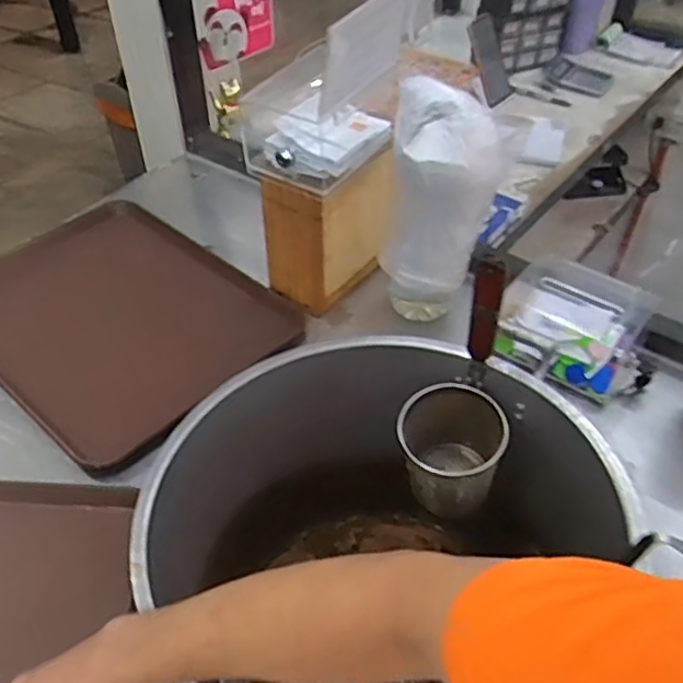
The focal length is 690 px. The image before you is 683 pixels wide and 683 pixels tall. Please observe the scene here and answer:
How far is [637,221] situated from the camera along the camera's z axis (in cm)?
188.1

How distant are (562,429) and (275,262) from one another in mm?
435

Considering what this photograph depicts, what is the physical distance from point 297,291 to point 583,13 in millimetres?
1179

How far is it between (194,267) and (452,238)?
38.3 centimetres

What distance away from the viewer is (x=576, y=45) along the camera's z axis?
1673 millimetres

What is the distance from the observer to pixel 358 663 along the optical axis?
1.294 feet

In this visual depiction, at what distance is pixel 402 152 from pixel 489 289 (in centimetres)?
20.7

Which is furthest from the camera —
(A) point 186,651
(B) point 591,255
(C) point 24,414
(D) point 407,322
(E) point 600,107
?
(B) point 591,255

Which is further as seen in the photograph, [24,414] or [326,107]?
[24,414]

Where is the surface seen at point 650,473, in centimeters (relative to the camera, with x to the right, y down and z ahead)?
(35.2, 15.0, 77.7)

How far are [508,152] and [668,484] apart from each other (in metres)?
0.425

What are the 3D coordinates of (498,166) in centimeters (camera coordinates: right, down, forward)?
(18.6, -20.6, 81.6)

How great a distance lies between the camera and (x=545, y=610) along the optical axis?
0.300 m

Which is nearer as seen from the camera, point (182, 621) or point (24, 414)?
point (182, 621)

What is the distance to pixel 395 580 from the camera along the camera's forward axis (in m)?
0.391

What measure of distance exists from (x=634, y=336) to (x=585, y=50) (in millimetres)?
1107

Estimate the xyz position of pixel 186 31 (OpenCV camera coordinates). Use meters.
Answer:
(-0.263, -0.526, 1.177)

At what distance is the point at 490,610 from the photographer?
0.320 m

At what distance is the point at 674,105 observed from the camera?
5.798 ft

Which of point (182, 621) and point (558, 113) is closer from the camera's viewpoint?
point (182, 621)

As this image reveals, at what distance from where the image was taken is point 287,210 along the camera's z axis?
869mm

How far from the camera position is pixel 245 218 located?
1234 millimetres

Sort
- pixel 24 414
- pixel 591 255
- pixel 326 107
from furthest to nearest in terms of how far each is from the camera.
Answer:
pixel 591 255, pixel 24 414, pixel 326 107
